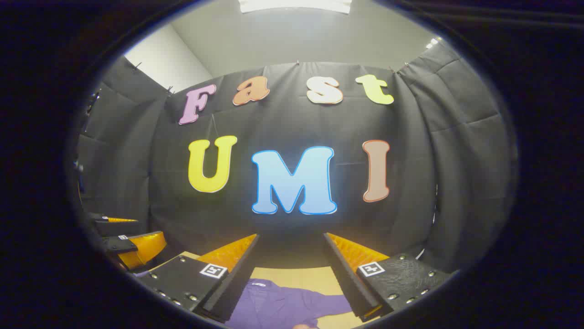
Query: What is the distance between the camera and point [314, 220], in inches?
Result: Its depth is about 23.8 inches.
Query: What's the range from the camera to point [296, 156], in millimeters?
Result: 631 millimeters from the camera.
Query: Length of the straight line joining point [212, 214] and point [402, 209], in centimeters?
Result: Just about 97.4 centimeters.
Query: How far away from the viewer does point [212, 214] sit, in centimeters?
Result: About 62.8 centimeters from the camera.
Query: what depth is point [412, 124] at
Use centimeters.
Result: I'd estimate 62.1 centimeters.
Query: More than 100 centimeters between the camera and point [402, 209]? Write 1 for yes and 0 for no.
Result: 0
